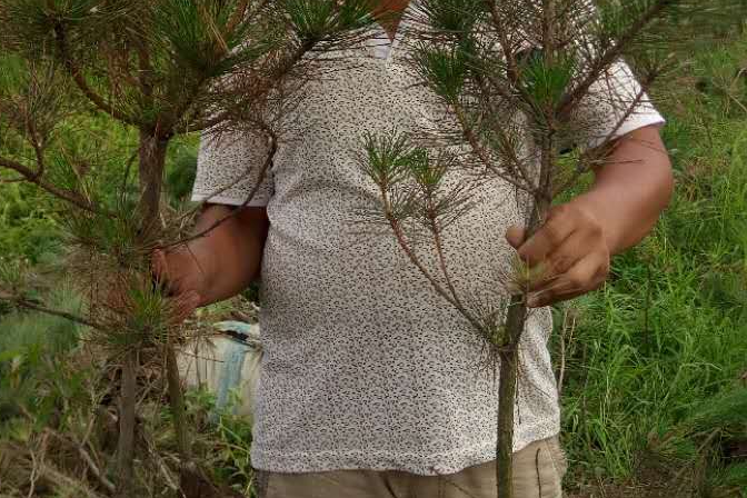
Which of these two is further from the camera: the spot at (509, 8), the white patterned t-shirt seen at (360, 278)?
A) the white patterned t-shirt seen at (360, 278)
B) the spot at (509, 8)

A

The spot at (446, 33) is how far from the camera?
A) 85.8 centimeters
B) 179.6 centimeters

B

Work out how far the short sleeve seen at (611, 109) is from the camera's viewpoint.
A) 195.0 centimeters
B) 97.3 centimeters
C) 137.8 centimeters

A

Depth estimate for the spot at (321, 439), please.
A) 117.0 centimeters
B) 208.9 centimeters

B

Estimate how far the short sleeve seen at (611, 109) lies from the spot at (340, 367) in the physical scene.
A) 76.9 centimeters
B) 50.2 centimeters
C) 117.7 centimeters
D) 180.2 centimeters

B

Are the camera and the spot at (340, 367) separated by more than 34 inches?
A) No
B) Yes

B

